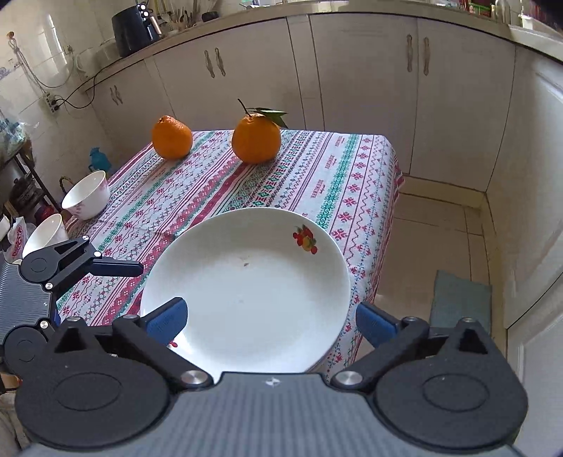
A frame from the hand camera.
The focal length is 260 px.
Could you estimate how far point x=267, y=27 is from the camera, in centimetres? That's 75.0 centimetres.
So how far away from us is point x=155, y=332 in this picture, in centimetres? Its depth is about 9.8 centimetres.
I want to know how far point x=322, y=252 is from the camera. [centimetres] Point x=322, y=252 sits about 22.4 centimetres away.
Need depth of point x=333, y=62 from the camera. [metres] Close to 0.780 metres.
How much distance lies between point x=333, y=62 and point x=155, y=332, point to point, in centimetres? ~101.3 centimetres
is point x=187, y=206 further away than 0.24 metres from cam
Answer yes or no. Yes
